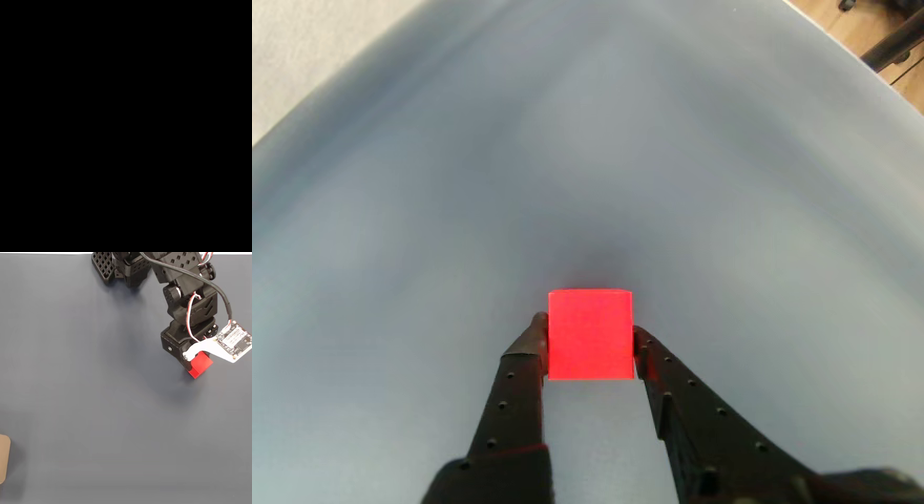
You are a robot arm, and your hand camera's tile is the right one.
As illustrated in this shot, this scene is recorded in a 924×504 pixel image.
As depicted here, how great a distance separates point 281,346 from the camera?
140mm

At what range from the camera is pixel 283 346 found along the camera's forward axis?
0.140 m

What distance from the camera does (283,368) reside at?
0.459 feet
